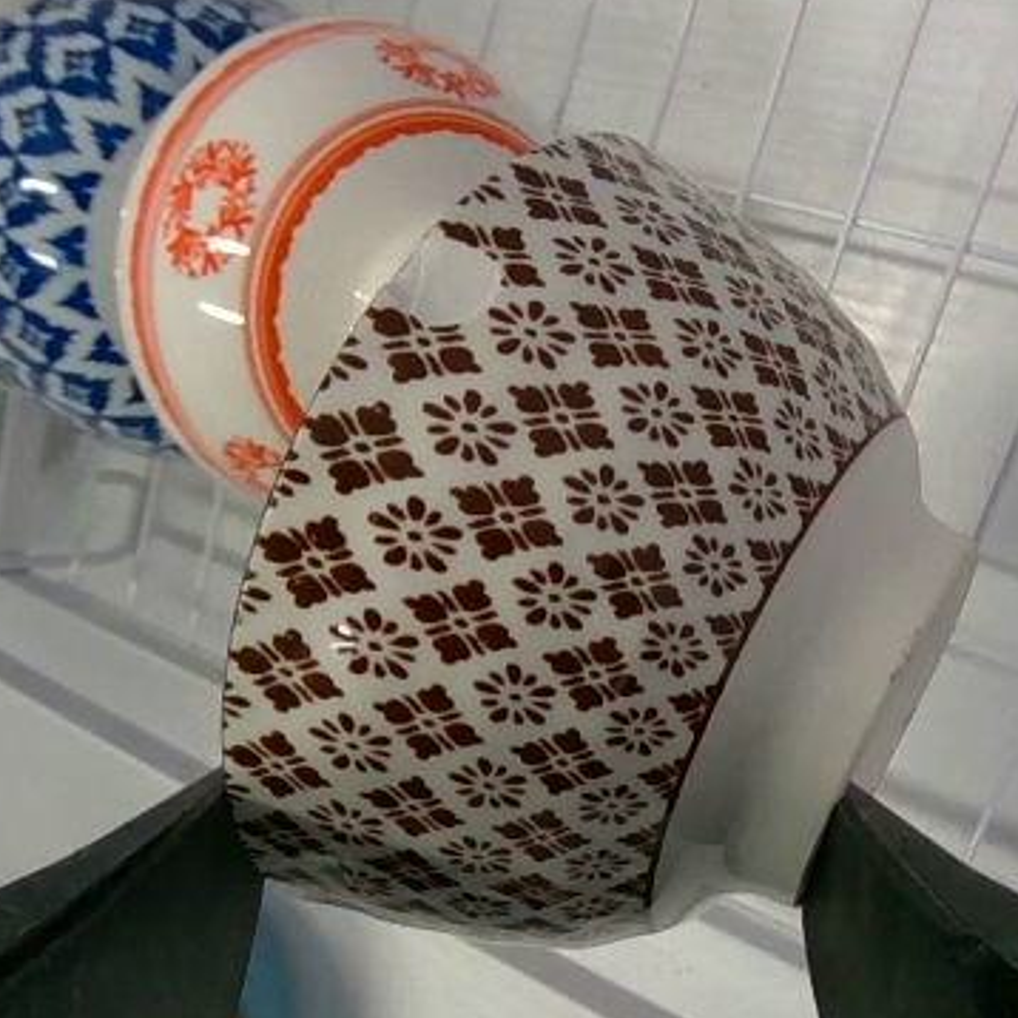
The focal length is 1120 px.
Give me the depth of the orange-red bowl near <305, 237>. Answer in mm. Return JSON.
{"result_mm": 211}
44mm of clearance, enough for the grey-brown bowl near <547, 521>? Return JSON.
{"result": false}
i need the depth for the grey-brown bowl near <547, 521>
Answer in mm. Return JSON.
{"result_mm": 110}
